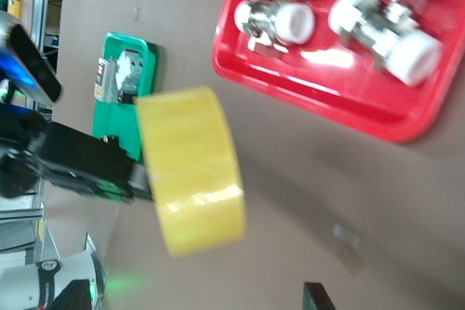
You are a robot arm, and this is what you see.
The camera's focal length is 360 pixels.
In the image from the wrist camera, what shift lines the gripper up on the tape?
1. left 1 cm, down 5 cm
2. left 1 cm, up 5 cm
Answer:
2
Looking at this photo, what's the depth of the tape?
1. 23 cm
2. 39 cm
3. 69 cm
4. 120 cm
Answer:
1
